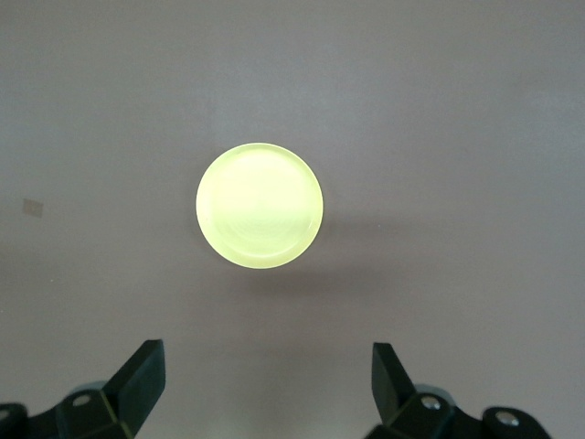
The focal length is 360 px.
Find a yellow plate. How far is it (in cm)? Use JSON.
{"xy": [259, 206], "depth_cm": 53.2}
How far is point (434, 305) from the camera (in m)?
0.56
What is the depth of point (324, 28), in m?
0.49
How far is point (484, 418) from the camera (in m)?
0.10
